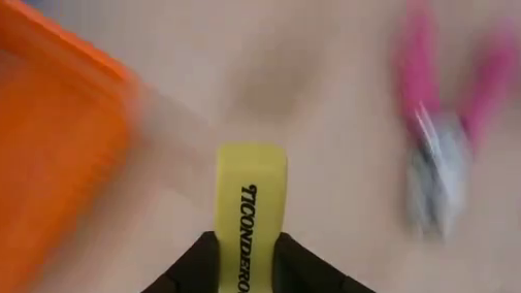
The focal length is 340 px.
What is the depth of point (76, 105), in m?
0.201
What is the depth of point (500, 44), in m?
0.204
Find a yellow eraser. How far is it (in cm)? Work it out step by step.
Position in the image: (251, 201)
Edges: (216, 235), (278, 237)
Apparent size = sqrt((278 - 216)**2 + (237 - 235)**2) = 62 px
Real size ~ 1.7 cm
Distance from the camera = focal length * real size / apparent size = 340 * 1.7 / 62 = 9.3 cm
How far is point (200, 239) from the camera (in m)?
0.099
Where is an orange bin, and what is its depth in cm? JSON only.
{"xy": [5, 127], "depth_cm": 20.0}
